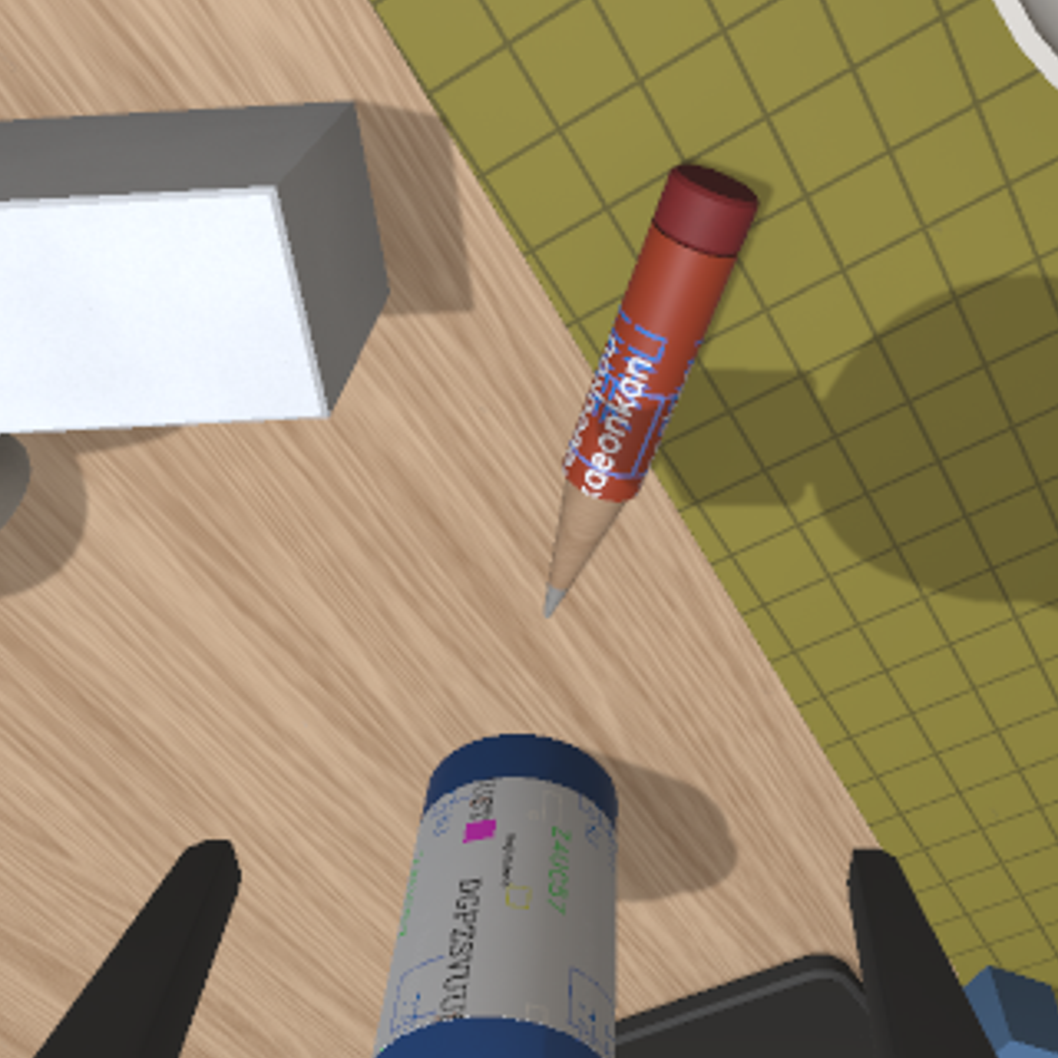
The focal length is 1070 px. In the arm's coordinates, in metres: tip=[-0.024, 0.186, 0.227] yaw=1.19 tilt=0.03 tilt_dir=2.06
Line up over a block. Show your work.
Block: pixel (14, 276)
Where the gripper would land: (585, 333)
Gap right in the image ~ -0.082 m
Gap up in the image ~ 0.034 m
Image right, in the arm's axes = (cos(yaw), sin(yaw)) = (cos(1.19), sin(1.19)) = (0.372, 0.928)
Image up, in the arm's axes = (-sin(yaw), cos(yaw)) = (-0.928, 0.372)
Move = gap right * image right + gap up * image up = -0.082 * (0.372, 0.928) + 0.034 * (-0.928, 0.372) = (-0.062, -0.063) m
Target = tip + move = (-0.024, 0.186) + (-0.062, -0.063) = (-0.086, 0.123) m
Distance to move = sqrt((-0.062)**2 + (-0.063)**2) = 0.088 m
Lined up already (within 0.02 m)? 0.088 >= 0.02, so no
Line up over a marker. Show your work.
Marker: pixel (649, 358)
Where the gripper would land: (585, 333)
Gap right in the image ~ 0.013 m
Gap up in the image ~ 0.003 m
Image right, in the arm's axes = (cos(yaw), sin(yaw)) = (cos(1.19), sin(1.19)) = (0.372, 0.928)
Image up, in the arm's axes = (-sin(yaw), cos(yaw)) = (-0.928, 0.372)
Move = gap right * image right + gap up * image up = 0.013 * (0.372, 0.928) + 0.003 * (-0.928, 0.372) = (0.002, 0.013) m
Target = tip + move = (-0.024, 0.186) + (0.002, 0.013) = (-0.022, 0.199) m
Distance to move = sqrt(0.002**2 + 0.013**2) = 0.013 m
Lined up already (within 0.02 m)? 0.013 < 0.02, so yes
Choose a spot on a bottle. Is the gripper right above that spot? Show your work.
Bottle: pixel (507, 914)
Where the gripper would land: (585, 333)
Gap right in the image ~ -0.018 m
Gap up in the image ~ -0.114 m
Image right, in the arm's axes = (cos(yaw), sin(yaw)) = (cos(1.19), sin(1.19)) = (0.372, 0.928)
Image up, in the arm's axes = (-sin(yaw), cos(yaw)) = (-0.928, 0.372)
Move = gap right * image right + gap up * image up = -0.018 * (0.372, 0.928) + (-0.114) * (-0.928, 0.372) = (0.099, -0.059) m
Target = tip + move = (-0.024, 0.186) + (0.099, -0.059) = (0.075, 0.127) m
Distance to move = sqrt(0.099**2 + (-0.059)**2) = 0.115 m
Lined up (within 0.02 m)? 0.115 >= 0.02, so no
